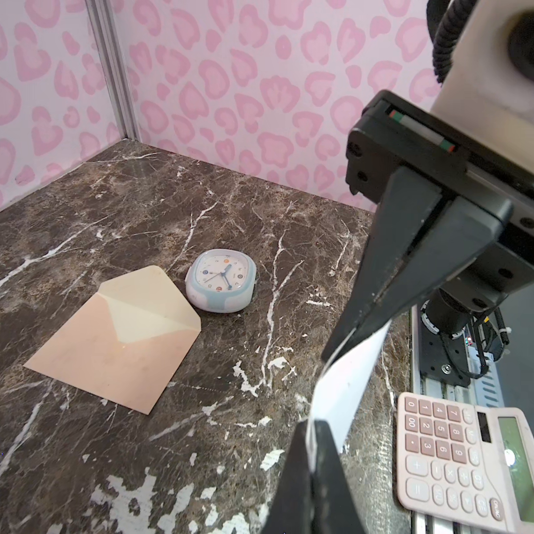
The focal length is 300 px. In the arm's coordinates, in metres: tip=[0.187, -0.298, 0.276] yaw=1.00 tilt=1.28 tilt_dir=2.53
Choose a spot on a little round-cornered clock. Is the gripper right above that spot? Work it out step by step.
Little round-cornered clock: pixel (222, 286)
Spot straight below the gripper: below the picture
Offset right in the picture: about -0.087 m
Offset up in the picture: about 0.260 m
Picture right, in the arm's axes = (cos(yaw), sin(yaw)) = (cos(1.00), sin(1.00)) = (0.540, 0.841)
Picture up, in the arm's axes = (-sin(yaw), cos(yaw)) = (-0.841, 0.540)
Move = offset right * picture right + offset up * picture up = -0.087 * (0.540, 0.841) + 0.260 * (-0.841, 0.540) = (-0.266, 0.067) m
New position = tip + move = (0.187, -0.298) + (-0.266, 0.067) = (-0.079, -0.231) m
Distance to move = sqrt((-0.266)^2 + 0.067^2) = 0.274 m
Lined up (within 0.02 m)? 0.274 >= 0.02, so no
